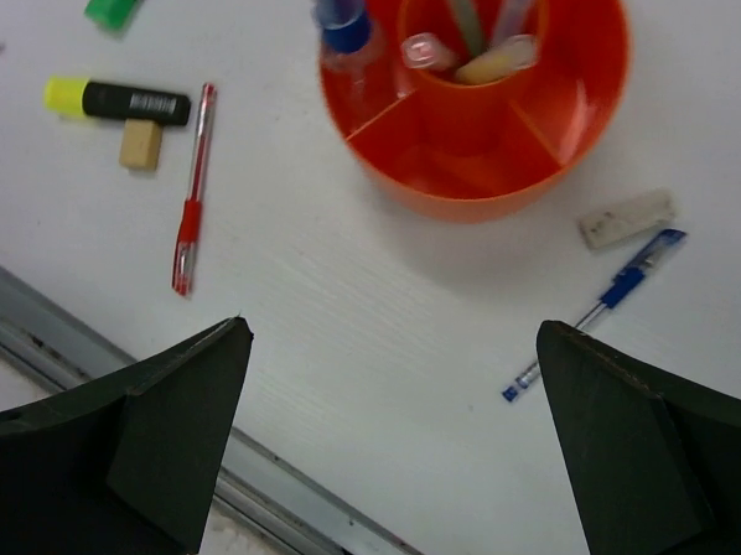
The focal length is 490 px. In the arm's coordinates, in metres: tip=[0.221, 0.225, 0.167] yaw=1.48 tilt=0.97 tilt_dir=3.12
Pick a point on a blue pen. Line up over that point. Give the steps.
Blue pen: pixel (599, 311)
Where the gripper would land: (422, 323)
Error right in the picture ≈ 0.108 m
Error up in the picture ≈ 0.007 m
Picture right, in the arm's axes = (cos(yaw), sin(yaw)) = (cos(1.48), sin(1.48)) = (0.091, 0.996)
Picture up, in the arm's axes = (-sin(yaw), cos(yaw)) = (-0.996, 0.091)
Move = error right × picture right + error up × picture up = 0.108 × (0.091, 0.996) + 0.007 × (-0.996, 0.091) = (0.003, 0.108) m
Goal = tip + move = (0.221, 0.225) + (0.003, 0.108) = (0.224, 0.333) m
Length of the move = √(0.003² + 0.108²) = 0.108 m
Already lined up (within 0.02 m)? 0.108 ≥ 0.02, so no
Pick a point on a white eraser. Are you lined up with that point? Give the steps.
White eraser: pixel (626, 218)
Where the gripper would land: (422, 323)
Error right in the picture ≈ 0.125 m
Error up in the picture ≈ 0.063 m
Picture right, in the arm's axes = (cos(yaw), sin(yaw)) = (cos(1.48), sin(1.48)) = (0.091, 0.996)
Picture up, in the arm's axes = (-sin(yaw), cos(yaw)) = (-0.996, 0.091)
Move = error right × picture right + error up × picture up = 0.125 × (0.091, 0.996) + 0.063 × (-0.996, 0.091) = (-0.051, 0.130) m
Goal = tip + move = (0.221, 0.225) + (-0.051, 0.130) = (0.170, 0.355) m
Length of the move = √((-0.051)² + 0.130²) = 0.140 m
Lined up (within 0.02 m)? 0.140 ≥ 0.02, so no
